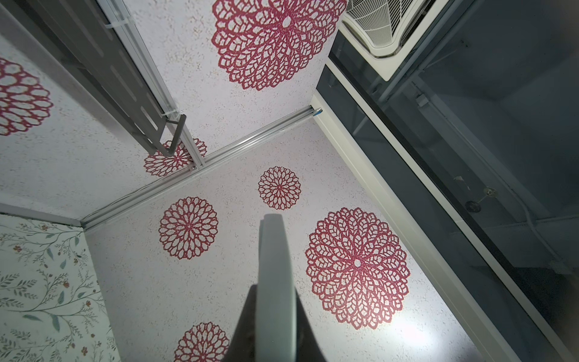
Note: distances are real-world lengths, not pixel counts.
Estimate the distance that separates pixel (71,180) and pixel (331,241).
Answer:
0.81m
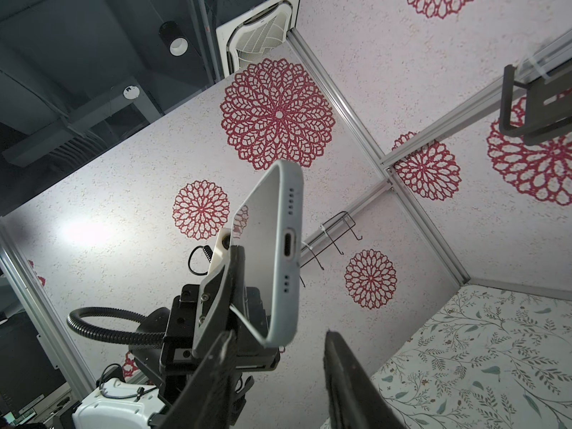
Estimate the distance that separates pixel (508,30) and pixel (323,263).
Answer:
0.61m
